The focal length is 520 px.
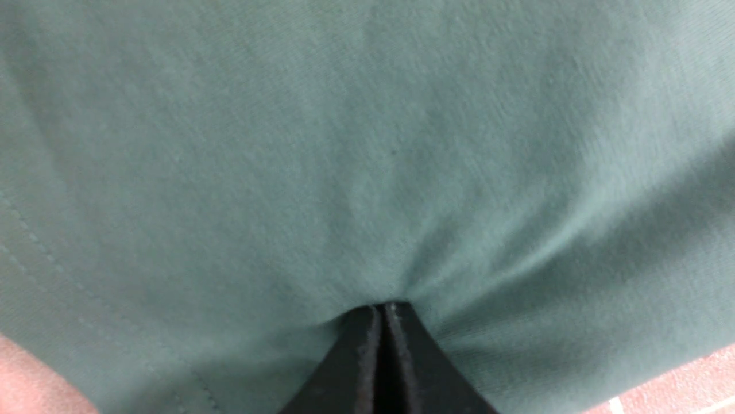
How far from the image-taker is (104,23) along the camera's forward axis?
89 mm

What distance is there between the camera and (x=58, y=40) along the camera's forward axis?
89mm

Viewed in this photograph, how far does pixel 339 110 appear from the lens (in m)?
0.096

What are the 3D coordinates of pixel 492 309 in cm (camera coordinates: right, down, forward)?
(2.6, 2.1, 11.3)

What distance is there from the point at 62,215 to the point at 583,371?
11.1cm

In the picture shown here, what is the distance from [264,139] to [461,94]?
0.038 m

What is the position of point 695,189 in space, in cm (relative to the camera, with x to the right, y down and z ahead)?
(6.6, -0.5, 10.7)

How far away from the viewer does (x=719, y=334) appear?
4.49 inches

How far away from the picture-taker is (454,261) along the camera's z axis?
106 mm

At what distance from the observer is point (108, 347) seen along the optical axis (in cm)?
10.4

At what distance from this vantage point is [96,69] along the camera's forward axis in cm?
9.1

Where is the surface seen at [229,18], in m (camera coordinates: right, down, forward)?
(-0.025, -0.034, 0.091)

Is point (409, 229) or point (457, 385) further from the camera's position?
point (409, 229)

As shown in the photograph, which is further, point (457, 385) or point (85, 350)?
point (85, 350)

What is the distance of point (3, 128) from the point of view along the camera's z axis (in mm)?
92

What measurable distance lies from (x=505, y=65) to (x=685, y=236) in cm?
5.3

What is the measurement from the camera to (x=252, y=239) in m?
0.099

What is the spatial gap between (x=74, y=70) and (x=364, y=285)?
0.214ft

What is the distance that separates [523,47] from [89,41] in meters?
0.076

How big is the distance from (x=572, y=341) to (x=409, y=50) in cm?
7.1
